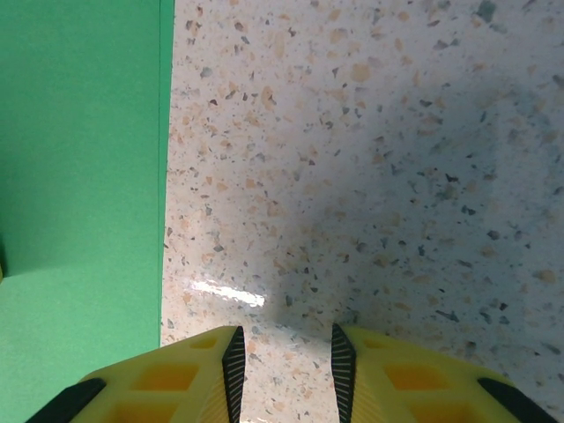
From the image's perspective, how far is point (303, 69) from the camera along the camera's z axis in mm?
86

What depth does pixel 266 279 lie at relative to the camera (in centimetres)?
10.1

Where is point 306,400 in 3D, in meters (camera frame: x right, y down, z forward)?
(0.007, 0.057, 0.105)

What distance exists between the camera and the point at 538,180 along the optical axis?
0.073 m

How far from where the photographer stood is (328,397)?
102 mm

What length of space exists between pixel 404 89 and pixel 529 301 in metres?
0.056

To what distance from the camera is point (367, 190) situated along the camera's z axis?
86 millimetres

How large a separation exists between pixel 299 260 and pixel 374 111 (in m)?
0.044

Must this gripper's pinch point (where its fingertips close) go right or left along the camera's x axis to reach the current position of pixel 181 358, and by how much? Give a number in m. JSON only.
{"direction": "left", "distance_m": 0.022}

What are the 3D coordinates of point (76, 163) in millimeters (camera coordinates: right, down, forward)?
(-72, -18, 119)

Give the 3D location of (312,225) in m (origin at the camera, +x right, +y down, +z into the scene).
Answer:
(0.008, 0.003, 0.093)

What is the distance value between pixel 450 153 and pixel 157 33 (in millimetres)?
85

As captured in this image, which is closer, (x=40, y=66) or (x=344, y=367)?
(x=344, y=367)

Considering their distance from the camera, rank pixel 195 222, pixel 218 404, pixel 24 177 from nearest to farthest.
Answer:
pixel 218 404, pixel 195 222, pixel 24 177

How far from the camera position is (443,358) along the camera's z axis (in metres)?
0.070

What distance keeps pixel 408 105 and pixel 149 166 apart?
77 mm

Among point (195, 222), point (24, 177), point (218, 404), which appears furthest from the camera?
point (24, 177)

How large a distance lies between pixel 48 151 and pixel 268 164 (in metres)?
0.085

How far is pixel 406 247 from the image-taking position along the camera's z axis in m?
0.085

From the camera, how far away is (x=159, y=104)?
0.102 meters

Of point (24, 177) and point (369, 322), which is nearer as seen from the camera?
point (369, 322)

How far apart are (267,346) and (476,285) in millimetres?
61

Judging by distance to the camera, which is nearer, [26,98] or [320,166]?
[320,166]

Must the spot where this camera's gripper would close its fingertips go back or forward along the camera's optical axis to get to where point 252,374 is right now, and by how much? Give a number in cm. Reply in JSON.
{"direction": "forward", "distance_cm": 1.7}

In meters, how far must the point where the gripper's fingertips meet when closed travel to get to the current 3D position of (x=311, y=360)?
0.014

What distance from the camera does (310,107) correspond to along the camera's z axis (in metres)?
0.087

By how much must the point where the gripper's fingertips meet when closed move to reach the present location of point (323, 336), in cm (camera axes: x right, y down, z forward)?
(1.0, 0.0, 0.6)
